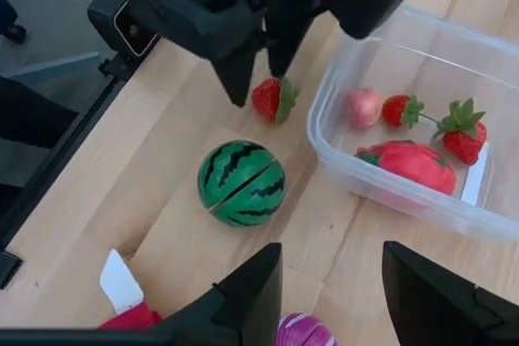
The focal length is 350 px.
### Which is the shorter object by length in real life, the striped watermelon ball at <242, 172> or the small strawberry at <276, 93>?
the small strawberry

### The pink ball at <364, 98> stays put; if you carried the small strawberry at <276, 93> there, would you move it right or left across the image?
right

### Is the pink ball at <364, 98> too wide for fingers limited to a 7 cm opening? True or false?
false

